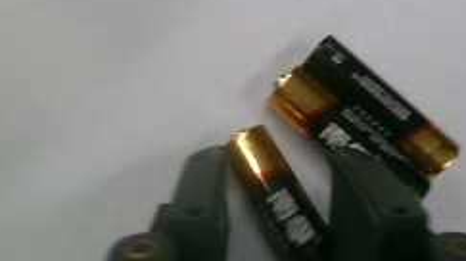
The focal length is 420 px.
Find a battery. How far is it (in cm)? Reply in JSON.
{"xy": [292, 225], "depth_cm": 9.1}
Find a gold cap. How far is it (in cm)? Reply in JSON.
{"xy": [424, 146], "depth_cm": 11.6}
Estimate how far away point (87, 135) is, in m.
0.110
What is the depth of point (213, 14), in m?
0.126
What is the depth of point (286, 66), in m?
0.127
